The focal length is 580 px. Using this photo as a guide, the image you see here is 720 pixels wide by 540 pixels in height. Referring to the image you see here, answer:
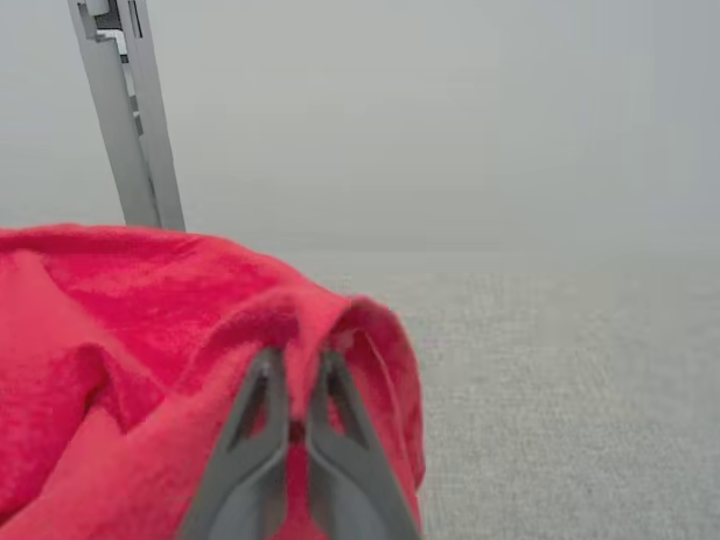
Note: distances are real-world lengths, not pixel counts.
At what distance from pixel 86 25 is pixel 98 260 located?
443 millimetres

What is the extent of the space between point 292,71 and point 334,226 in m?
0.19

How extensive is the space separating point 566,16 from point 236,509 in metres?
0.64

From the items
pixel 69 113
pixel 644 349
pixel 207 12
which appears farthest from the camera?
pixel 69 113

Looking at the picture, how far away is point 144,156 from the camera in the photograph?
662 mm

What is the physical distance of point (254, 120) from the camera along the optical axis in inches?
25.24

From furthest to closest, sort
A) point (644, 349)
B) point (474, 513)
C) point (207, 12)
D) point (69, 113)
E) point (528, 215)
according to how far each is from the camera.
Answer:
point (528, 215) > point (69, 113) > point (207, 12) > point (644, 349) > point (474, 513)

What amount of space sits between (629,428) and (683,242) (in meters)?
0.54

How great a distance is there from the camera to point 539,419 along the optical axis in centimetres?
27.0

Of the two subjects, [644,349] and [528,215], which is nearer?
[644,349]

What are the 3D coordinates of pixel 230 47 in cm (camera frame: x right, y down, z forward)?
(-13.5, -23.1, 60.2)

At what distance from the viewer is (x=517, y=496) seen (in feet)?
0.76

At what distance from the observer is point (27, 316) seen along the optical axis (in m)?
0.22

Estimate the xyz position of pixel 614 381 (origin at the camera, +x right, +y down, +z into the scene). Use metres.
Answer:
(0.123, 0.055, 0.297)

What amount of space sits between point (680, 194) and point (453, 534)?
0.61 meters

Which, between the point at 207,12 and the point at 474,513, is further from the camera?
the point at 207,12

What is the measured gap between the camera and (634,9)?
601 millimetres

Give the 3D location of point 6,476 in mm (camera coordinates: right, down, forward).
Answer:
(-128, 75, 188)

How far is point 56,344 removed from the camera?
0.21 metres

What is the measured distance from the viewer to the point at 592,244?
0.73m

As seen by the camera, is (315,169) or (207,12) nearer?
(207,12)

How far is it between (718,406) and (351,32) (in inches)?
18.48

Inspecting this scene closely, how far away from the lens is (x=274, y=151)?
660 mm
